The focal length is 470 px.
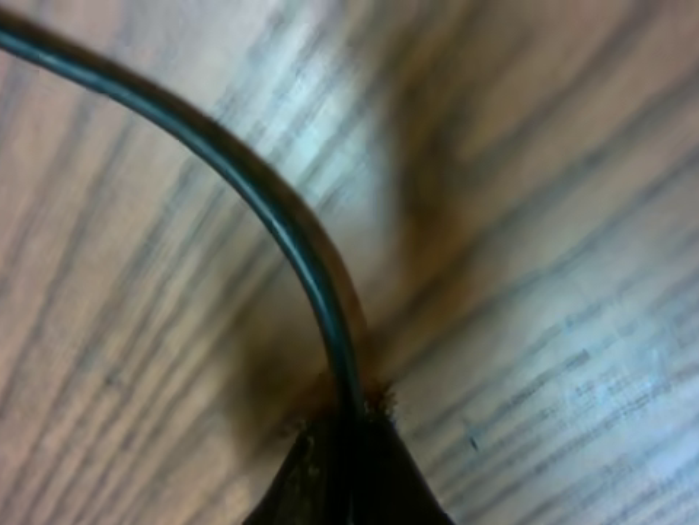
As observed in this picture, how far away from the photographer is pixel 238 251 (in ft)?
0.278

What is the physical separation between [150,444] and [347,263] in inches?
2.44

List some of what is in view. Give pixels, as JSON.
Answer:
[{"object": "loose cable", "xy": [278, 219]}]

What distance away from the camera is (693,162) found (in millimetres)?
70

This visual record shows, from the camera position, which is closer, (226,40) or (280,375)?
(226,40)

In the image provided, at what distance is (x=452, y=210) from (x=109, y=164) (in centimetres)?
5.9

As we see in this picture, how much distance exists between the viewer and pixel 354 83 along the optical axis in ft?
0.237

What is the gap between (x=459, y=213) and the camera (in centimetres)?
7.7

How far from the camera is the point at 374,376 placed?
90 millimetres

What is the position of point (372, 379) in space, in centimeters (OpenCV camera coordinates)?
(0.4, 2.2, 9.1)

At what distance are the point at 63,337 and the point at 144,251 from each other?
0.028 metres

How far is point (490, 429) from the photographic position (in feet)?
0.301

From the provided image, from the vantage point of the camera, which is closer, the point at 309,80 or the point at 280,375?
the point at 309,80

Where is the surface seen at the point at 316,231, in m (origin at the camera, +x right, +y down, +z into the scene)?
(-0.006, -0.005, 0.081)

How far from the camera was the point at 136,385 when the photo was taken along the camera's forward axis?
0.323ft

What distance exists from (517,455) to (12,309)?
0.345 feet

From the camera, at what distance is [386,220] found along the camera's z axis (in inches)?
3.12
